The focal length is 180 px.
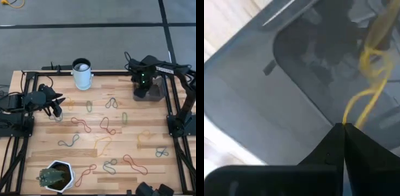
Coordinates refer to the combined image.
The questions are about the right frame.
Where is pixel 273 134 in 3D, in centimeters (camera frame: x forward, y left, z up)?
(20.4, 3.1, -4.1)

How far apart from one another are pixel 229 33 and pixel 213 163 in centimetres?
17.2

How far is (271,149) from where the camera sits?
217mm

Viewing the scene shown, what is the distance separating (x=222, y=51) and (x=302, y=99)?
0.262 feet

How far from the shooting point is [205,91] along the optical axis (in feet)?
0.60

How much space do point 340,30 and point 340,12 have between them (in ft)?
0.04

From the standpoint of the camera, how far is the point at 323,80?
0.531 ft

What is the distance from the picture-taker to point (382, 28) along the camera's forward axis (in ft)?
0.43

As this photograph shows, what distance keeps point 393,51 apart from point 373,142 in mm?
99

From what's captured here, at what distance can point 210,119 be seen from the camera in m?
0.20

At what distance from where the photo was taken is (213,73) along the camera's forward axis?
17.2 centimetres

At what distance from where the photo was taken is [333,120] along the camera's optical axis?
18.4 cm

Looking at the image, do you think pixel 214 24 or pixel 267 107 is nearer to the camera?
pixel 214 24

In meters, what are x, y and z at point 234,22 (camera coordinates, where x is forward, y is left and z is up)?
(0.145, 0.051, 0.058)

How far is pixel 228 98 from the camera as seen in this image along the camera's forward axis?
0.605ft

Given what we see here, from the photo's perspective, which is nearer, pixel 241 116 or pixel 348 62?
pixel 348 62

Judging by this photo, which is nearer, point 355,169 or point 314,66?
point 355,169
